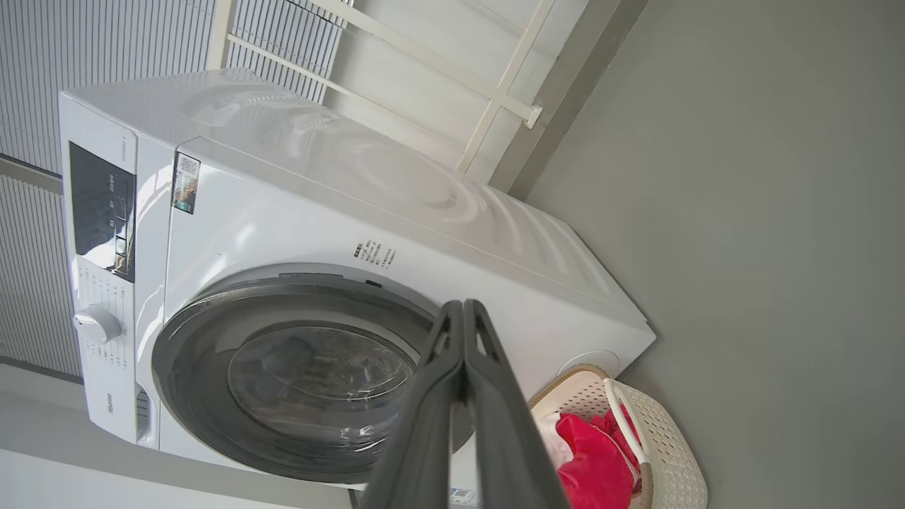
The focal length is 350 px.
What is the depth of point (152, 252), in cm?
41.9
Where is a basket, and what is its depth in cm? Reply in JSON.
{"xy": [580, 394], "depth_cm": 54.4}
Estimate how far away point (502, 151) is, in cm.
122.3
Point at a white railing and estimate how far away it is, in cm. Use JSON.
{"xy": [498, 96], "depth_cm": 107.2}
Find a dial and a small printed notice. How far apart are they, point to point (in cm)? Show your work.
Dial: pixel (99, 327), depth ≈ 46.2 cm
Small printed notice: pixel (372, 252), depth ≈ 42.2 cm
Difference in the image plane ≈ 40.3 cm
Depth difference = 46.2 - 42.2 = 4.0 cm
Distance = √(difference in the image plane² + depth difference²) = √(40.3² + 4.0²) = 40.5 cm
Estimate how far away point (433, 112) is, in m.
1.179
